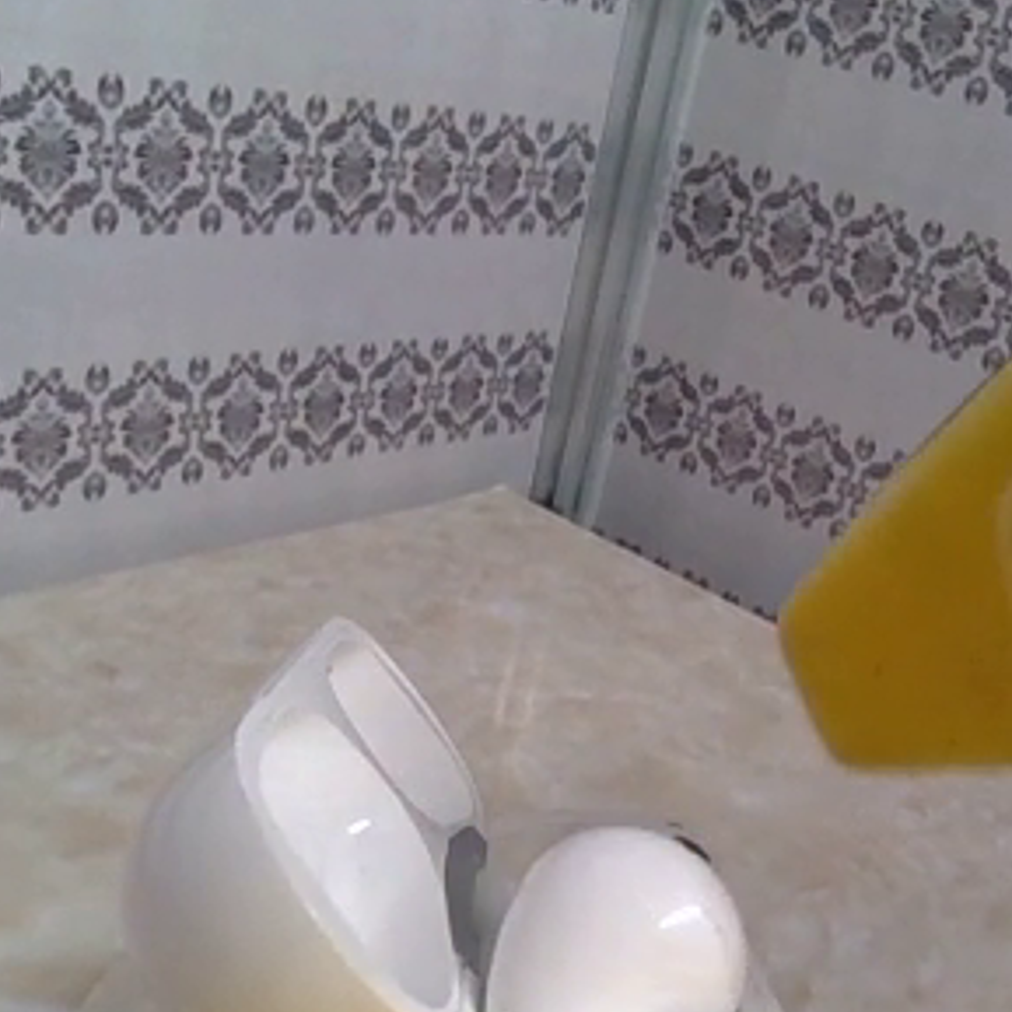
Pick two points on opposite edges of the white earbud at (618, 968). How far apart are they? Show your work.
Real size ≈ 1.5 cm
Edges: (488, 968), (744, 968)
Size in pixels = 744 - 488 = 256 px
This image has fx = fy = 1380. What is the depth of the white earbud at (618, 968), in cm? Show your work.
Depth = focal length · real size / size in pixels = 1380 · 1.5 / 256 = 8.1 cm
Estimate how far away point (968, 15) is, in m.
0.75
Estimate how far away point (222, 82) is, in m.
0.65
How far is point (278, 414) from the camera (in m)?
0.77
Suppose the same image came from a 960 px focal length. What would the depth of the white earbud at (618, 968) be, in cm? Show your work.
Depth = focal length · real size / size in pixels = 960 · 1.5 / 256 = 5.6 cm
